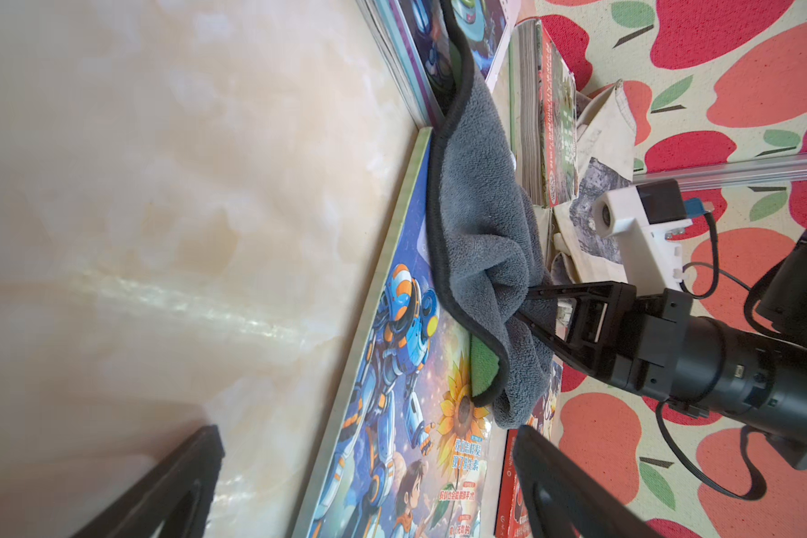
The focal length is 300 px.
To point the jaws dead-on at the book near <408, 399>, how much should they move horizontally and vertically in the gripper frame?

Right by 2.3 cm, then down by 5.2 cm.

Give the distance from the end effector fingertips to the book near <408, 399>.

8.1 cm.

